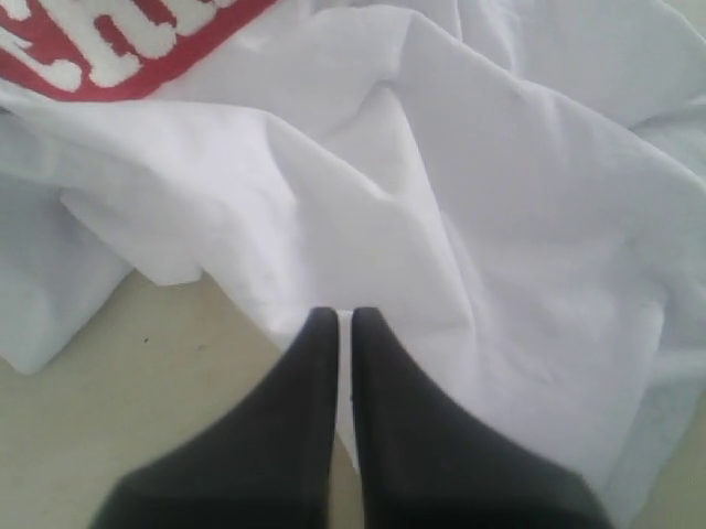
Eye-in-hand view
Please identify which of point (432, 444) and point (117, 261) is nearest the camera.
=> Point (432, 444)
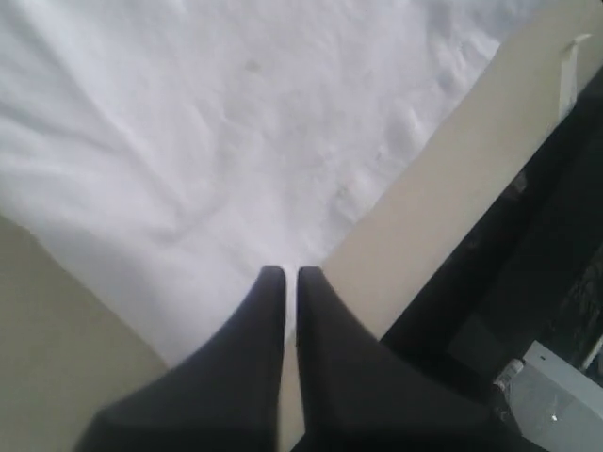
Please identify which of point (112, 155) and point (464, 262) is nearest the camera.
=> Point (112, 155)
